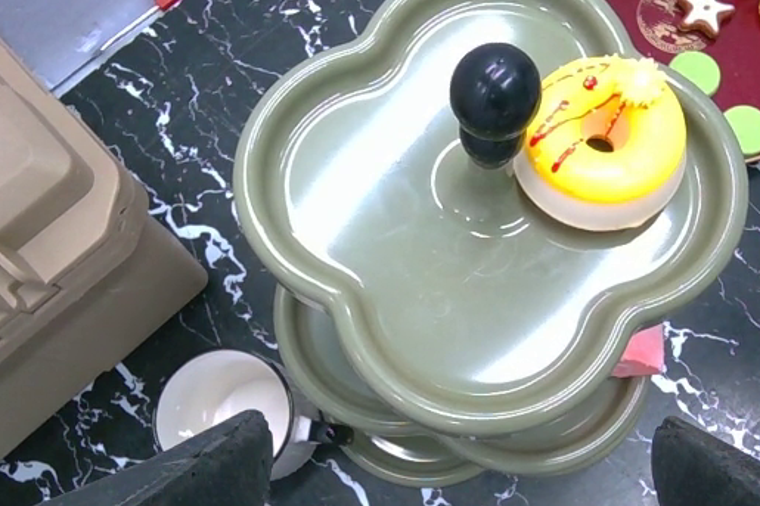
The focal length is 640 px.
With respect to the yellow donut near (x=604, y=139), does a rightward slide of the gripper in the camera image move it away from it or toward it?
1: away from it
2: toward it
2: toward it
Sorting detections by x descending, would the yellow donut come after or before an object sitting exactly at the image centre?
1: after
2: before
2: before
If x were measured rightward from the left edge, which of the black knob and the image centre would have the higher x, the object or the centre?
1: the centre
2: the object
2: the object
